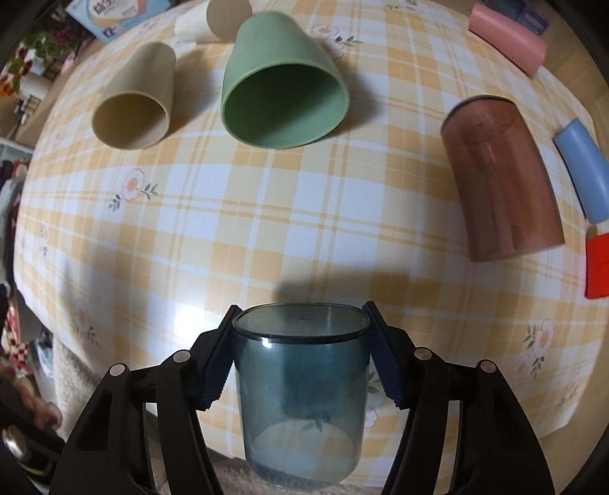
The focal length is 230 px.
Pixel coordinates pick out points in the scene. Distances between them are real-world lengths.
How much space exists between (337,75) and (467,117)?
0.078 meters

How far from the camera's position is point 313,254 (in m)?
0.147

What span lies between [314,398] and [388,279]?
0.090 m

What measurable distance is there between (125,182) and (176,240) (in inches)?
3.70

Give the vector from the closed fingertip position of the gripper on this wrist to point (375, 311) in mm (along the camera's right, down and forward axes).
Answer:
(34, -9, -25)

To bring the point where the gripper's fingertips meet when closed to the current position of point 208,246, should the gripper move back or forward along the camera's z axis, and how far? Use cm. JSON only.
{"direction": "forward", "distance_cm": 2.6}

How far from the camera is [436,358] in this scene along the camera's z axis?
0.068 meters

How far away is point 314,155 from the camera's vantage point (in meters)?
0.150

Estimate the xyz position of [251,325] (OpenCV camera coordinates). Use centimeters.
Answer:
(-2.0, 2.9, 9.0)

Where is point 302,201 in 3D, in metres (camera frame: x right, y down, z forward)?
(0.001, -0.033, 0.149)

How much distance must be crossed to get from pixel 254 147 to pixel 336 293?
0.115 meters

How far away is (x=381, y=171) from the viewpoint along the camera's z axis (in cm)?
14.4

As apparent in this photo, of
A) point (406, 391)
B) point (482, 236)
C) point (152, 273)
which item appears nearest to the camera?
point (406, 391)

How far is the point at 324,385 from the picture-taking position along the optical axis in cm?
7.7

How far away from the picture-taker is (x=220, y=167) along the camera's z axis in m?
0.157

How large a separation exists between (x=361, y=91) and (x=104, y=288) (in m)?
0.290

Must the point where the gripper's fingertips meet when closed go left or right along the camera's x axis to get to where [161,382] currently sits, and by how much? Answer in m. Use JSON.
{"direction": "left", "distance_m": 0.046}

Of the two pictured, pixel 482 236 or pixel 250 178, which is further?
pixel 250 178

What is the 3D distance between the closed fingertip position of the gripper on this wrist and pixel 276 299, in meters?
0.026

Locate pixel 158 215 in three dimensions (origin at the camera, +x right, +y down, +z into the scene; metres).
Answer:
(-0.114, -0.030, 0.162)

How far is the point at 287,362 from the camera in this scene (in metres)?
0.076

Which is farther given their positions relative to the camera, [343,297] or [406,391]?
[343,297]

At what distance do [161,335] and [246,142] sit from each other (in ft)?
0.521

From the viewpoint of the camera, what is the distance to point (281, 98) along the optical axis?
0.487 feet

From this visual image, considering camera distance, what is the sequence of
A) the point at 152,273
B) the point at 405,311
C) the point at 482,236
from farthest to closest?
the point at 152,273
the point at 405,311
the point at 482,236

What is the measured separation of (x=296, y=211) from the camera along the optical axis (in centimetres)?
14.9

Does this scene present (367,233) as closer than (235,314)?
No
